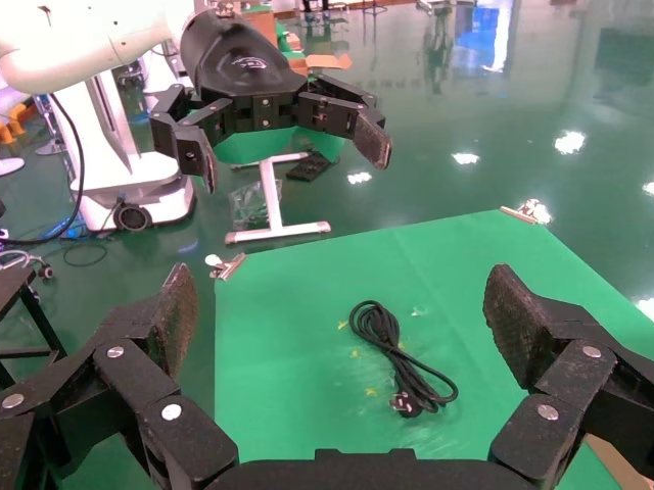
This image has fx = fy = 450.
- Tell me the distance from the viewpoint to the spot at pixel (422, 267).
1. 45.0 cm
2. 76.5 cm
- 2. 76.5 cm
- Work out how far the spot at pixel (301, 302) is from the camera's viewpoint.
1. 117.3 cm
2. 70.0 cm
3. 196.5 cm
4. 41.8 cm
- 2. 70.0 cm
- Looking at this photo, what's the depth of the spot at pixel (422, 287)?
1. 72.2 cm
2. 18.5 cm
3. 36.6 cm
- 1. 72.2 cm
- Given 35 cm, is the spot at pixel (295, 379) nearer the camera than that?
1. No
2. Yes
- 1. No
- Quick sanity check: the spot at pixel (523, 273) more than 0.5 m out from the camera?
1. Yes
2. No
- 1. Yes
